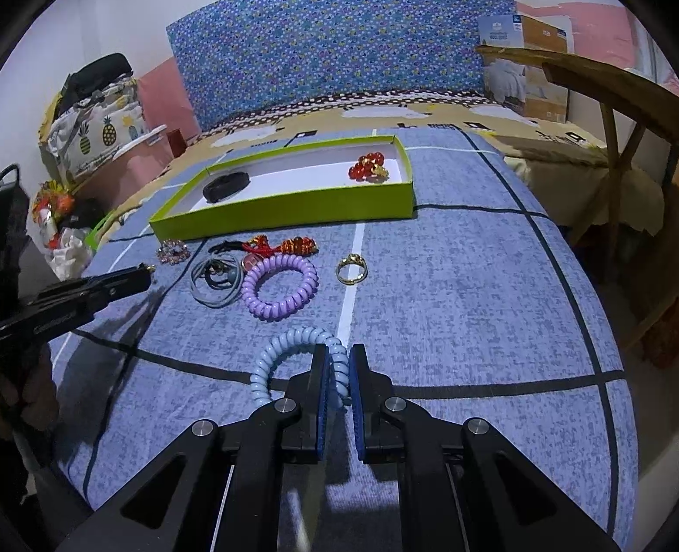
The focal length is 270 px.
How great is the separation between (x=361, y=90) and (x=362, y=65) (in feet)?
0.493

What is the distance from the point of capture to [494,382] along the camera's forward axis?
0.359ft

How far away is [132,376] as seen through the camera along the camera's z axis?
0.447ft

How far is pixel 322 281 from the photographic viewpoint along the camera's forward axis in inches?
7.08

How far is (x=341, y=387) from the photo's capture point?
0.116 m

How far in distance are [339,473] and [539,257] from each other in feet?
0.637

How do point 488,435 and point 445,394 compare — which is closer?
point 488,435

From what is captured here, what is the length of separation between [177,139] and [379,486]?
5.416 ft

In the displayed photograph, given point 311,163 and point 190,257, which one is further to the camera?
point 311,163

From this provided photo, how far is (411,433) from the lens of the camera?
0.197 feet

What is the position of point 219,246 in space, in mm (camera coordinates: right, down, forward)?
(-105, -27, 219)

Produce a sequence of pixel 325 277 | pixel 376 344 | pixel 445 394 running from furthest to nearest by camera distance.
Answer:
pixel 325 277, pixel 376 344, pixel 445 394

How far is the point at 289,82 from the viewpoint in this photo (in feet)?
3.755

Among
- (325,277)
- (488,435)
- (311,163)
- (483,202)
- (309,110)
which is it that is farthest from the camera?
(309,110)

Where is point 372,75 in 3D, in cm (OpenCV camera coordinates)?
(17.3, -105.4, 110.8)

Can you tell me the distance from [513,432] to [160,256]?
0.323m

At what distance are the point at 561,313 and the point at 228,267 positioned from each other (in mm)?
245

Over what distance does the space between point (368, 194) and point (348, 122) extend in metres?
0.744

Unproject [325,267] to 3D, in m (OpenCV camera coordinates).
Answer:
(-0.010, -0.006, 0.189)

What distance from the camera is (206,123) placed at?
1284 millimetres

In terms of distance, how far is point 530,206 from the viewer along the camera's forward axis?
0.685 ft

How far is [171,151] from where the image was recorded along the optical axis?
3.578ft

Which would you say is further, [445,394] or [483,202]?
[483,202]
